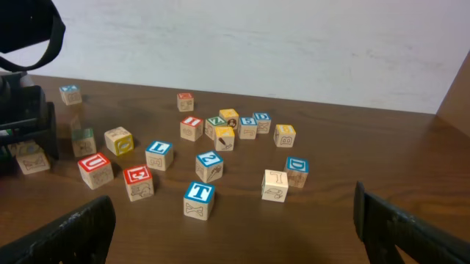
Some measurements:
(1) Drawing a vertical line through the cube located at x=198, y=200, how many of the red-lettered block located at x=95, y=164 and the cube located at x=198, y=200 lie strictly to its left in the picture: one or none?
Solution: one
(2) If the two objects switched spots, which would shift right in the camera's view, the red-lettered block located at x=95, y=164 or the cube located at x=198, y=200?
Solution: the red-lettered block
